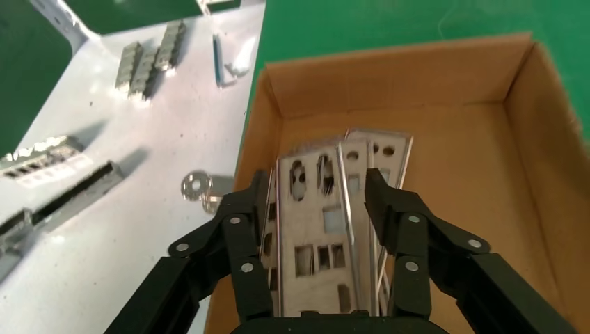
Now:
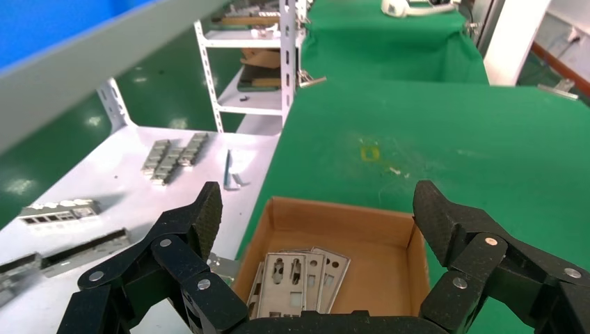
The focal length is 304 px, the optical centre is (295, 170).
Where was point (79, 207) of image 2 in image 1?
[55, 147]
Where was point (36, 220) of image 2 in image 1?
[18, 172]
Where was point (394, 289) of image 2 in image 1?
[494, 172]
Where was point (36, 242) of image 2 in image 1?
[28, 197]
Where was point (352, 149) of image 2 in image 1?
out of view
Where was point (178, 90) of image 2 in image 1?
out of view
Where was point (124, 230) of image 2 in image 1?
[110, 164]
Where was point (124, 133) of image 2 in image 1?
[88, 50]
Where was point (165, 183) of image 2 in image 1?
[146, 97]
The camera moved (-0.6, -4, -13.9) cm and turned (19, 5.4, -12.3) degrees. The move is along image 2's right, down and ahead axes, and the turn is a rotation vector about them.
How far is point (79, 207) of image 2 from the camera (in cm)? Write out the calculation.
Match in image 1: (55, 147)
Lens distortion: small
Corrected for the turn = (55, 147) rotated by (-19, -5.4, 12.3) degrees = (5, 192)
Shift in x = 5 - 79 = -74 px
Pixels from centre = 5 - 295 = -290 px
Depth = (focal length · move right - pixels from centre · move ahead) / shift = (304 · (-0.6) - (-290) · (-13.9)) / (-74) = (-182.4 - 4031) / (-74) = -4213.4 / (-74) = 56.9 cm
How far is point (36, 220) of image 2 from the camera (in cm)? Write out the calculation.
Match in image 1: (18, 172)
Lens distortion: small
Corrected for the turn = (18, 172) rotated by (-19, -5.4, 12.3) degrees = (-52, 209)
Shift in x = -52 - 36 = -88 px
Pixels from centre = -52 - 295 = -347 px
Depth = (focal length · move right - pixels from centre · move ahead) / shift = (304 · (-0.6) - (-347) · (-13.9)) / (-88) = (-182.4 - 4823.3) / (-88) = -5005.7 / (-88) = 56.9 cm
